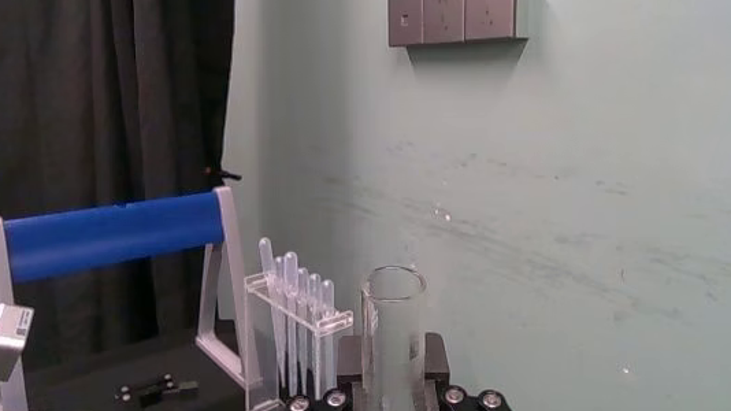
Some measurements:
The blue padded bar near (49, 245) is approximately 3 in in width.
The span of the blue padded bar near (49, 245) along its longest direction is 10 in.
Between the blue padded bar near (49, 245) and the tube near (382, 365), the one that lies farther from the camera is the blue padded bar.
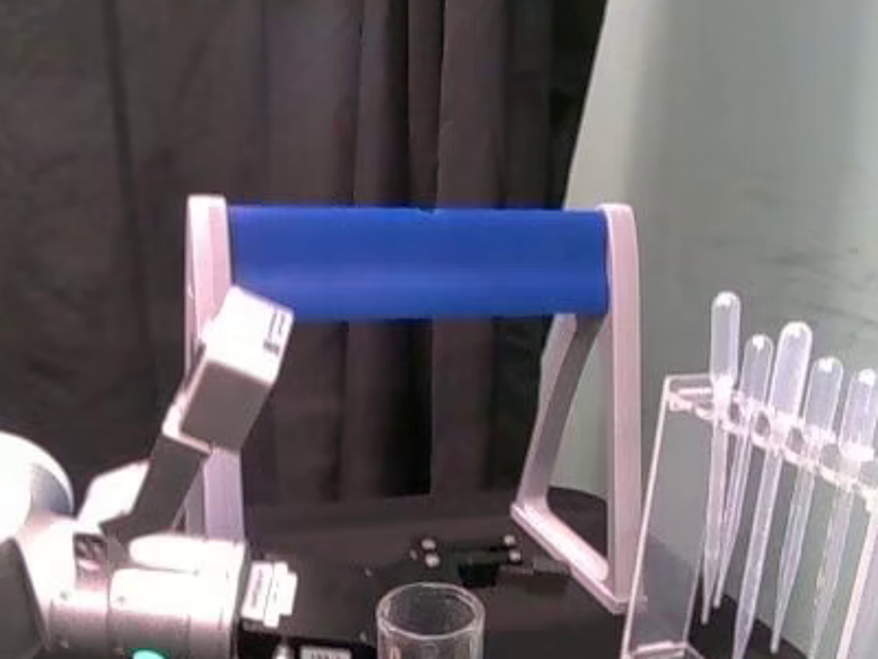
Between the tube near (426, 622) and the blue padded bar near (339, 264), the one that lies farther from the camera is the blue padded bar.
